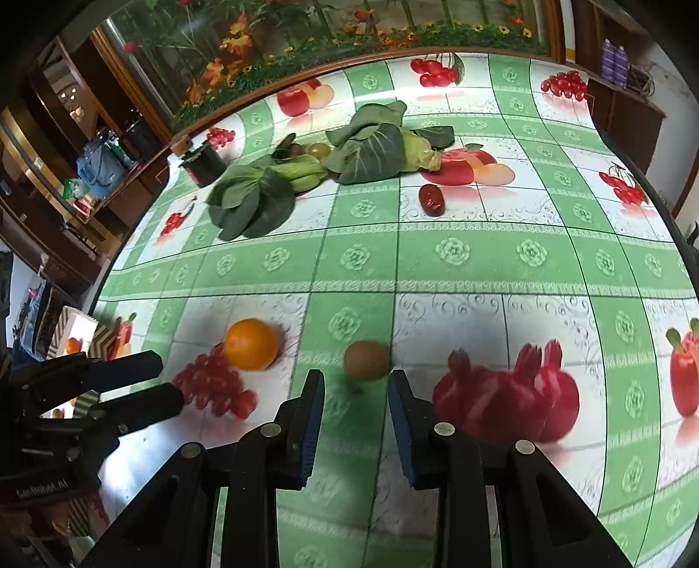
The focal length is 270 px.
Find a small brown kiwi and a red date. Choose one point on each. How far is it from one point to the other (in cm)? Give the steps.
Small brown kiwi: pixel (366, 359), depth ≈ 13.4 cm
Red date: pixel (431, 200), depth ≈ 18.0 cm
Gap across the image ≈ 11.7 cm
Depth gap = 18.0 - 13.4 = 4.6 cm
Total distance = √(gap across the image² + depth gap²) = √(11.7² + 4.6²) = 12.6 cm
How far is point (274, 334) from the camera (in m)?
0.162
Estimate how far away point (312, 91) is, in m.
0.295
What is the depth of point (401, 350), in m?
0.151
